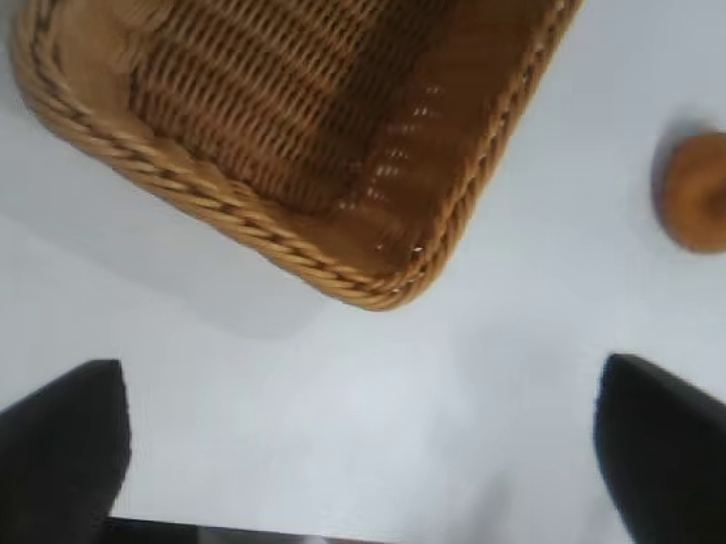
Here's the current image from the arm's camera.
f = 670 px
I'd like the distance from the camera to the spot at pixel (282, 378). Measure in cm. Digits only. 37.4
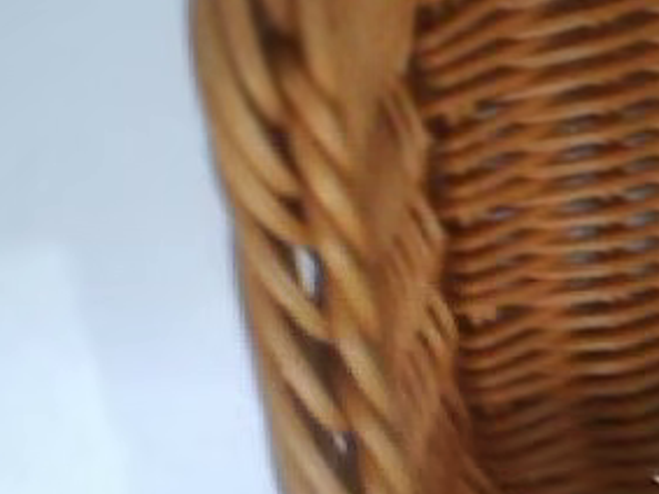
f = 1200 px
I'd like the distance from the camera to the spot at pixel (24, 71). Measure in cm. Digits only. 21.5
